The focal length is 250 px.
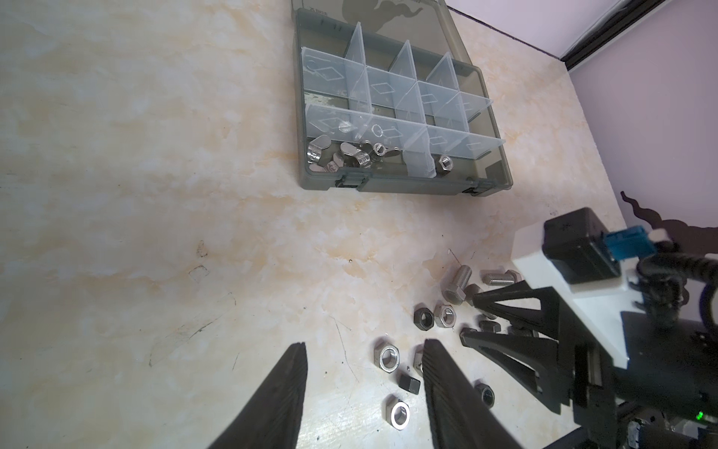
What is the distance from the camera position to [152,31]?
0.859ft

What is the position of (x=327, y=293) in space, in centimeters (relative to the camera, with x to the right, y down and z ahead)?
(-3.5, 7.7, 26.0)

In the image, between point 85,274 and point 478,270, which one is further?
point 478,270

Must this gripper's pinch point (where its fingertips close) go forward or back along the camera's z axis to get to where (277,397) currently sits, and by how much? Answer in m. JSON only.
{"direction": "back", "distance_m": 0.028}

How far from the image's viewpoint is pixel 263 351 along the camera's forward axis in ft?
0.73

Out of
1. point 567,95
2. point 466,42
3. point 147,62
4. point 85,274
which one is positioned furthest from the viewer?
point 567,95

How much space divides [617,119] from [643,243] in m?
0.74

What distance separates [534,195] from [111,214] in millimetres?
578

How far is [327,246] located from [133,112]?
0.716 feet

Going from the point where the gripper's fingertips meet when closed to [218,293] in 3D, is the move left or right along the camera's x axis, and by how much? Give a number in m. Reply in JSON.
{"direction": "left", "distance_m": 0.127}

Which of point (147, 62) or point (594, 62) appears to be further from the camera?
point (594, 62)

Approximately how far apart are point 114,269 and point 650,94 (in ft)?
3.27

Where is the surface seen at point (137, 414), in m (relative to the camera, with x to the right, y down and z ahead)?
(-0.164, 0.137, 0.183)

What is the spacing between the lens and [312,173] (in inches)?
9.41

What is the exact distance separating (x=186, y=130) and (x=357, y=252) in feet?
0.69

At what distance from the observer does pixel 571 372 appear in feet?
0.54

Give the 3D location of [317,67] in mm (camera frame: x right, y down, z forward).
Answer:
(-51, -156, 285)

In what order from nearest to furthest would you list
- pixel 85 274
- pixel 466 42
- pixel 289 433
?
1. pixel 289 433
2. pixel 85 274
3. pixel 466 42

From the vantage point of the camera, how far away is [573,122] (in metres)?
0.60

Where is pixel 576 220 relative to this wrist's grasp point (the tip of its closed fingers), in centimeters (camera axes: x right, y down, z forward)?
(12.8, -4.7, 5.5)

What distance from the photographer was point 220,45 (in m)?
0.29

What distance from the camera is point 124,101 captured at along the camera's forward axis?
0.767 feet

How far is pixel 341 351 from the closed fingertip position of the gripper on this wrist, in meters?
0.17

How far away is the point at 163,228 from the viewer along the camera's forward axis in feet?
0.72

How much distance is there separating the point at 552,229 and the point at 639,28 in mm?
821

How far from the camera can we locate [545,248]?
152 mm

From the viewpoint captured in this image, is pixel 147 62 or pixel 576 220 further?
pixel 147 62
